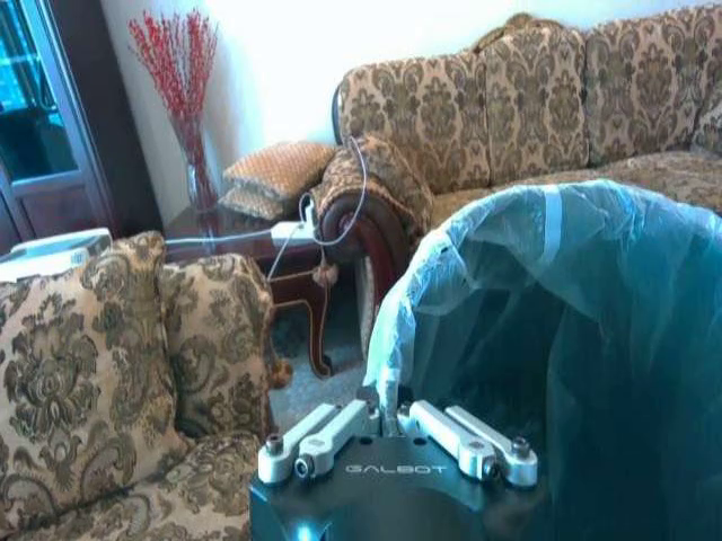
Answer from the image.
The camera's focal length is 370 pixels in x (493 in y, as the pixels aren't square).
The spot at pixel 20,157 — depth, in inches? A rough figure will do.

69 in from the camera.

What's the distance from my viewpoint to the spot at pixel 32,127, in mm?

Roughly 1719 mm from the viewpoint.

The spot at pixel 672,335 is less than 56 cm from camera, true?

Yes

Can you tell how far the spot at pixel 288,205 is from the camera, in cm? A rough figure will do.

It's about 168 cm away.

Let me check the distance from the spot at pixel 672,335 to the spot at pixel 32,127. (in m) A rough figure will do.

2.38 m or so.

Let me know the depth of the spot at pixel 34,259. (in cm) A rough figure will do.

Roughly 153 cm from the viewpoint.

